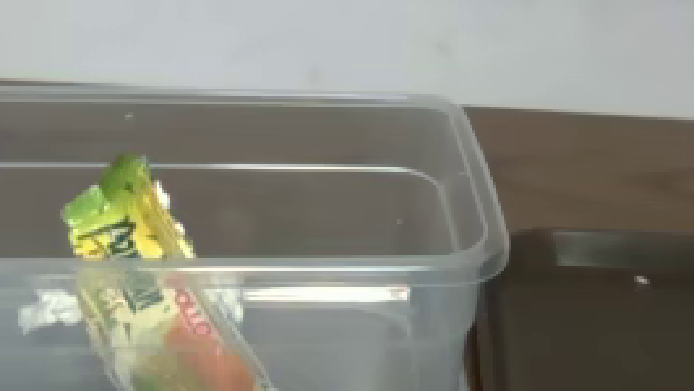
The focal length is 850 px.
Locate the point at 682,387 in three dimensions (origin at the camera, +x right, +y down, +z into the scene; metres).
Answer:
(0.143, 0.082, 0.348)

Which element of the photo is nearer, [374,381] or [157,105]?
[374,381]

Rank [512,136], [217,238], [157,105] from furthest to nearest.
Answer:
[512,136] → [217,238] → [157,105]

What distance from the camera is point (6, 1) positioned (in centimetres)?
58.9

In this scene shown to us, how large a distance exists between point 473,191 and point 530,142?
0.279 metres

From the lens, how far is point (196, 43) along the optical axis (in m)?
0.594

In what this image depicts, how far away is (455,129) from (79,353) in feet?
0.509

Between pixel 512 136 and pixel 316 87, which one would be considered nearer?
pixel 512 136

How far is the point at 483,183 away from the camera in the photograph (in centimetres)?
29.2

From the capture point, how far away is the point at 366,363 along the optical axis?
268 mm

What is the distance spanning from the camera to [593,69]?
0.583m

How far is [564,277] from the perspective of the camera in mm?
418

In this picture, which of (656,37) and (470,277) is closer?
(470,277)

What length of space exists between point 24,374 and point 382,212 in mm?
155

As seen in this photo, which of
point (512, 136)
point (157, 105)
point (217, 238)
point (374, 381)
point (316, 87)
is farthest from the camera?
point (316, 87)

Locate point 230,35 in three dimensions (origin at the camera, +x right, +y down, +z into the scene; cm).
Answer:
(-7.7, -10.8, 58.9)

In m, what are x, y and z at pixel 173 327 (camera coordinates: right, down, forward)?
(-0.051, 0.040, 0.258)

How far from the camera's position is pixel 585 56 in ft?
1.898

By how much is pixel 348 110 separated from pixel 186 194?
81mm

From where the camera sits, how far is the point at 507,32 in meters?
0.576

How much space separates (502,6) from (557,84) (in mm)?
69

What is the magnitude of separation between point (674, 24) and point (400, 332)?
40.0 centimetres

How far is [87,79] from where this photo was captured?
61.1 centimetres
